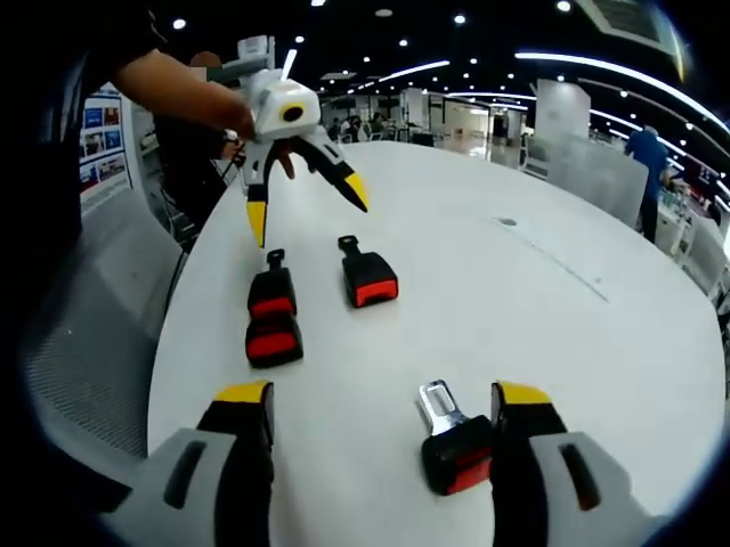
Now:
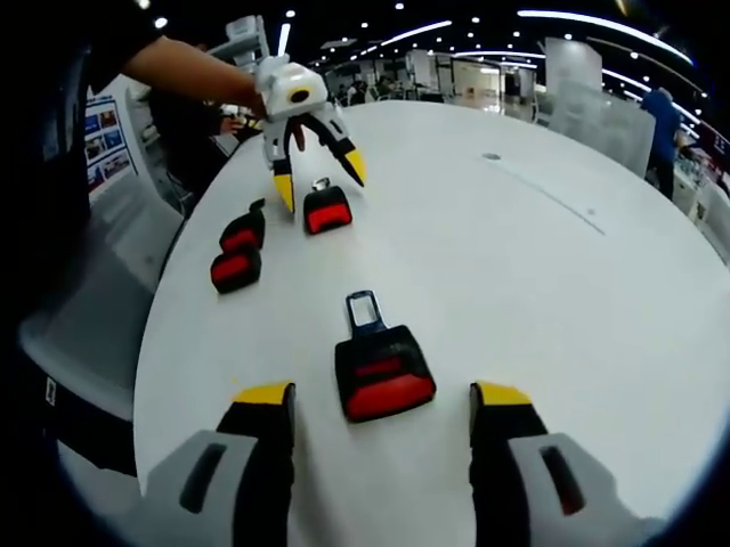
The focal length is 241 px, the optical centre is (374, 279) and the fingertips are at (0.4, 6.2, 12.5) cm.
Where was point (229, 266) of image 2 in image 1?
[271, 342]
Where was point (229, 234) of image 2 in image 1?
[259, 295]
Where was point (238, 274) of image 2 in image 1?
[282, 352]
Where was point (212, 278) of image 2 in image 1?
[247, 352]
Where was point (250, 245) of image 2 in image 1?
[286, 314]
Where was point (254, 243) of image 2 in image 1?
[290, 310]
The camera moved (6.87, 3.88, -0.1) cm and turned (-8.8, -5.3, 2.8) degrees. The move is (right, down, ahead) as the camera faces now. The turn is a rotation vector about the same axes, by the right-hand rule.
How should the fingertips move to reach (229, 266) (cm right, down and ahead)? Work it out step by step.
Same point in image 1: (271, 342)
Lens distortion: too large to triangulate
Depth by eye ≈ 19.8 cm
Right of the camera ≈ -13.6 cm
Down from the camera ≈ -1.3 cm
Offset = (right, down, depth) - fingertips = (-13.6, -1.3, 19.8) - (0.4, 6.2, 12.5) = (-14.0, -7.5, 7.3) cm
If I closed now, would that point be between the fingertips? no
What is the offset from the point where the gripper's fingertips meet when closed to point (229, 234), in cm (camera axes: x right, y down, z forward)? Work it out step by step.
Same point in image 1: (259, 295)
Lens distortion: too large to triangulate
Depth by eye ≈ 23.3 cm
Right of the camera ≈ -16.3 cm
Down from the camera ≈ -5.2 cm
Offset = (right, down, depth) - fingertips = (-16.3, -5.2, 23.3) - (0.4, 6.2, 12.5) = (-16.7, -11.4, 10.8) cm
If I closed now, would that point be between the fingertips? no
